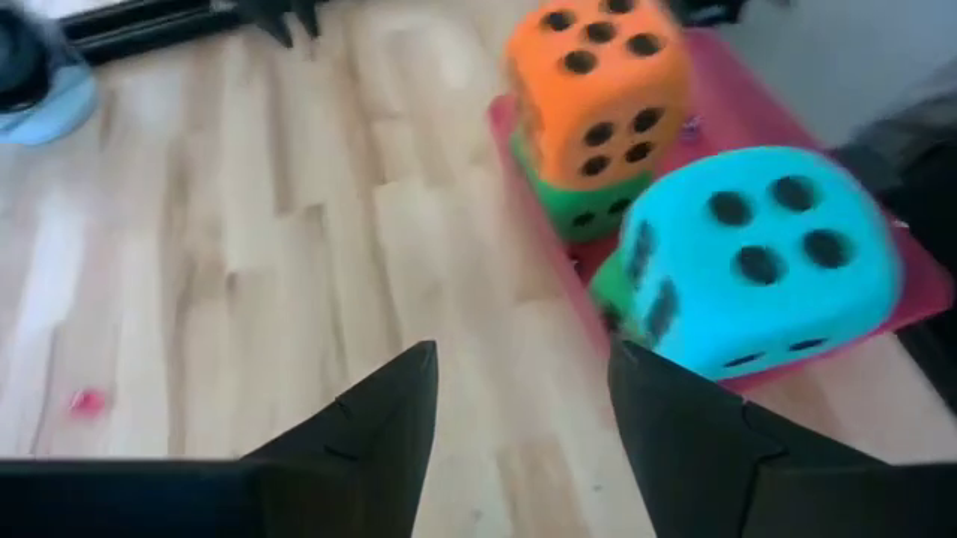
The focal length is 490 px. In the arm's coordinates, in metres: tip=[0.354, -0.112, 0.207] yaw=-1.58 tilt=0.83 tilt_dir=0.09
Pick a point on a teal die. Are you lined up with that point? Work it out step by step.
Teal die: pixel (758, 251)
Where the gripper would land if lowered vertically: (537, 463)
Offset right in the picture ≈ 0.086 m
Offset up in the picture ≈ 0.056 m
Picture right, in the arm's axes = (cos(yaw), sin(yaw)) = (cos(-1.58), sin(-1.58)) = (-0.009, -1.000)
Picture up, in the arm's axes = (-sin(yaw), cos(yaw)) = (1.000, -0.009)
Move = offset right × picture right + offset up × picture up = 0.086 × (-0.009, -1.000) + 0.056 × (1.000, -0.009) = (0.055, -0.087) m
Target = tip + move = (0.354, -0.112) + (0.055, -0.087) = (0.409, -0.199) m
Distance to move = √(0.055² + (-0.087)²) = 0.103 m
Lined up (within 0.02 m)? 0.103 ≥ 0.02, so no
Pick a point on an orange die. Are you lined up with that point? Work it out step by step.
Orange die: pixel (600, 65)
Where the gripper would land if lowered vertically: (537, 463)
Offset right in the picture ≈ 0.040 m
Offset up in the picture ≈ 0.160 m
Picture right, in the arm's axes = (cos(yaw), sin(yaw)) = (cos(-1.58), sin(-1.58)) = (-0.009, -1.000)
Picture up, in the arm's axes = (-sin(yaw), cos(yaw)) = (1.000, -0.009)
Move = offset right × picture right + offset up × picture up = 0.040 × (-0.009, -1.000) + 0.160 × (1.000, -0.009) = (0.160, -0.041) m
Target = tip + move = (0.354, -0.112) + (0.160, -0.041) = (0.514, -0.153) m
Distance to move = √(0.160² + (-0.041)²) = 0.165 m
Lined up (within 0.02 m)? 0.165 ≥ 0.02, so no
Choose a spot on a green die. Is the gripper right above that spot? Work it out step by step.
Green die: pixel (586, 211)
Where the gripper would land if lowered vertically: (537, 463)
Offset right in the picture ≈ 0.042 m
Offset up in the picture ≈ 0.154 m
Picture right, in the arm's axes = (cos(yaw), sin(yaw)) = (cos(-1.58), sin(-1.58)) = (-0.009, -1.000)
Picture up, in the arm's axes = (-sin(yaw), cos(yaw)) = (1.000, -0.009)
Move = offset right × picture right + offset up × picture up = 0.042 × (-0.009, -1.000) + 0.154 × (1.000, -0.009) = (0.154, -0.043) m
Target = tip + move = (0.354, -0.112) + (0.154, -0.043) = (0.508, -0.155) m
Distance to move = √(0.154² + (-0.043)²) = 0.160 m
Lined up (within 0.02 m)? 0.160 ≥ 0.02, so no
